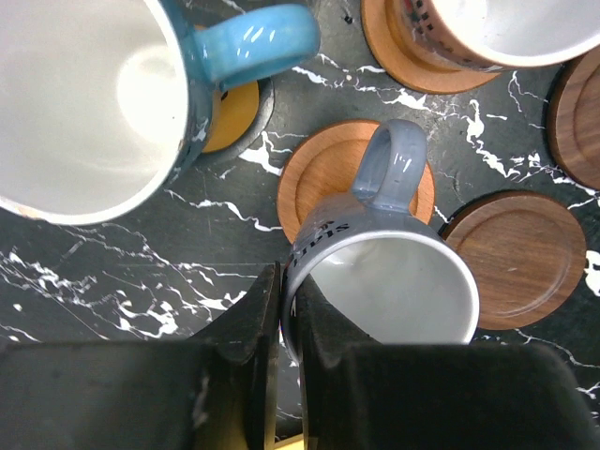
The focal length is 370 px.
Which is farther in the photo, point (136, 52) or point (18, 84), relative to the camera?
point (136, 52)

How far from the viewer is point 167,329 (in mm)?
249

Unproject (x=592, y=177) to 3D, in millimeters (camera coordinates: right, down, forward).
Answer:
(165, -27, 201)

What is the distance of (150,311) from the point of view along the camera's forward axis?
24.5cm

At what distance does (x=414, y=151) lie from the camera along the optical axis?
125mm

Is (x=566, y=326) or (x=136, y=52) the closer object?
(x=136, y=52)

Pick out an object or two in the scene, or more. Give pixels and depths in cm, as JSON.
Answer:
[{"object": "orange-brown coaster", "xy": [323, 179], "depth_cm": 20.7}, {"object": "dark blue mug", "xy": [85, 104], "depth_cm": 15.5}, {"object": "grey mug", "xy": [389, 282], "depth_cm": 17.6}, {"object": "bare dark coaster", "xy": [520, 258], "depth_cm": 21.8}]

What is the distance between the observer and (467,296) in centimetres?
12.7

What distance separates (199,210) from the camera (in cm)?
22.2

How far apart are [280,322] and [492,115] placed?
0.166 meters

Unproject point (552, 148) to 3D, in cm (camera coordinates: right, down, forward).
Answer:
(14.3, -4.3, 20.0)

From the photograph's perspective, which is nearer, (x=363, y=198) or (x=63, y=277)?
(x=363, y=198)

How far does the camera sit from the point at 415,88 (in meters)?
0.191

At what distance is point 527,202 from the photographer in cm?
20.6

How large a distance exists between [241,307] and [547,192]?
0.662 feet

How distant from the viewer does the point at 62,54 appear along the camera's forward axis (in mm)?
133

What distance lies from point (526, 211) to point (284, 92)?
0.501 ft

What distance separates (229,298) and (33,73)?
0.522 ft
